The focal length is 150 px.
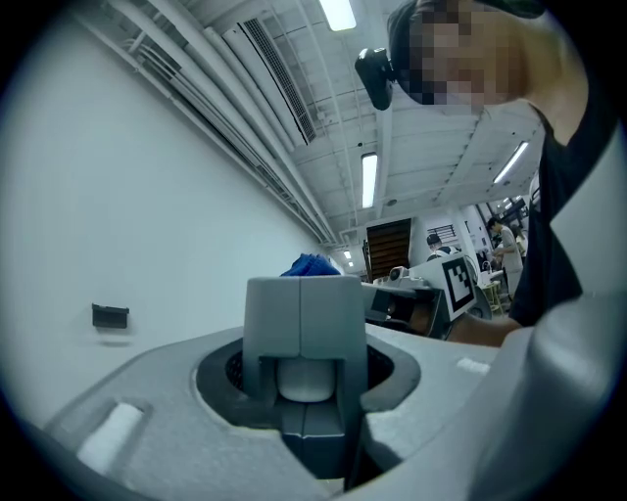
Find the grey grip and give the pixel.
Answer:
[304, 318]

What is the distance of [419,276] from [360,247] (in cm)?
450.8

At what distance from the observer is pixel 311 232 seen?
353.7 centimetres

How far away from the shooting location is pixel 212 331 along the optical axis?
2.647 feet

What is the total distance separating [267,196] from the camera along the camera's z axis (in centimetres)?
196.0

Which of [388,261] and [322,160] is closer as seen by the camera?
[322,160]

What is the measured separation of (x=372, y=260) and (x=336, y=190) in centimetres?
286.0

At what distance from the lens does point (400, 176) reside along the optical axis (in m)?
2.252

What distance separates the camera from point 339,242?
414.2 centimetres

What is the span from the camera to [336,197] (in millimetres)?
2750

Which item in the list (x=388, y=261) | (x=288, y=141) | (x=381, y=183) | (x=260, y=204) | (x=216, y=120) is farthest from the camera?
(x=388, y=261)

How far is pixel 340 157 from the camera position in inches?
73.68

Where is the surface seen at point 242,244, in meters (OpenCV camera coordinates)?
(-0.618, -0.024, 1.317)

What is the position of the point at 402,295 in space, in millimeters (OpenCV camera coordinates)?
(87, 45, 121)

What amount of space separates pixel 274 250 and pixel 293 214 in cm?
109.3

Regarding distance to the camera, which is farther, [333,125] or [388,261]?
[388,261]

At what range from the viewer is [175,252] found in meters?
0.714

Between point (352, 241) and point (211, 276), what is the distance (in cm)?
388.4
